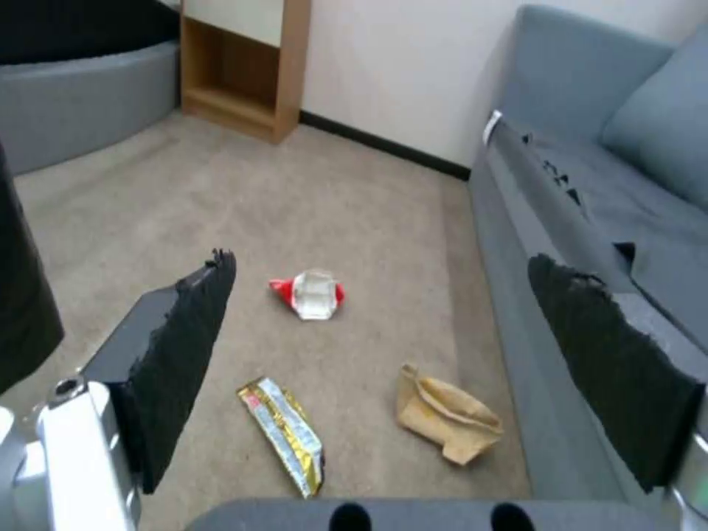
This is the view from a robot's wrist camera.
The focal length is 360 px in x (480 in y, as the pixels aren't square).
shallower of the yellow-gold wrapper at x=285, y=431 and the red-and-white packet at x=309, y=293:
yellow-gold wrapper
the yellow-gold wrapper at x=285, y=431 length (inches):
7.1
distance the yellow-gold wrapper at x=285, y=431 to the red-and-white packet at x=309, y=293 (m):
0.262
